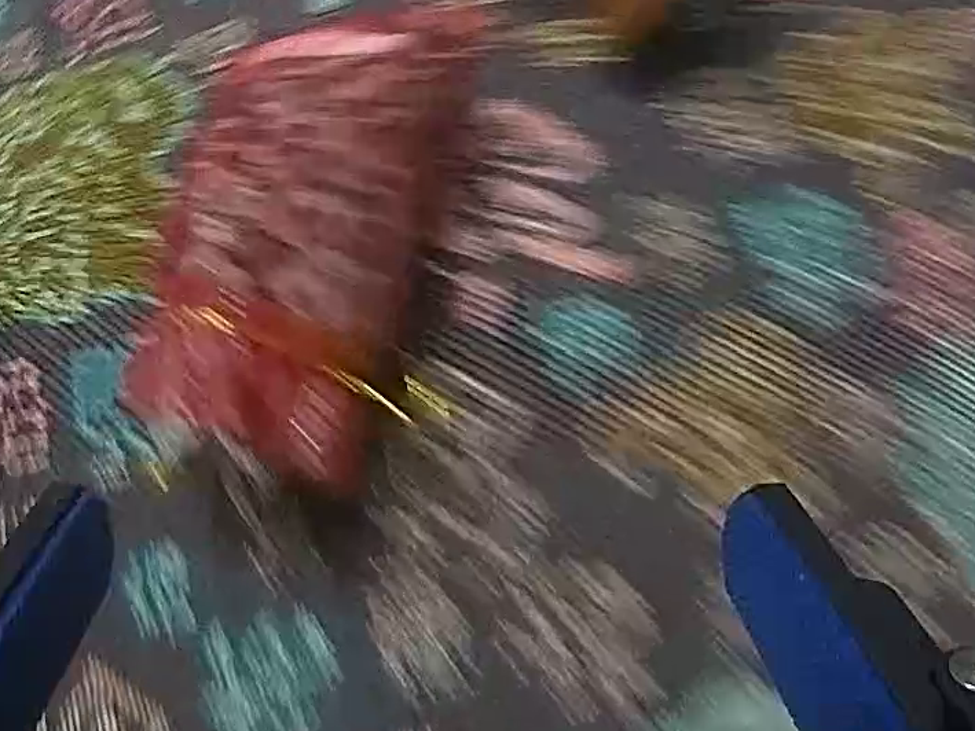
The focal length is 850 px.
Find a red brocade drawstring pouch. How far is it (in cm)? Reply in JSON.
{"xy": [312, 246], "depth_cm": 19.0}
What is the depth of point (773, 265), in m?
0.23
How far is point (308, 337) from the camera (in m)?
0.18
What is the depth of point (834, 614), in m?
0.08
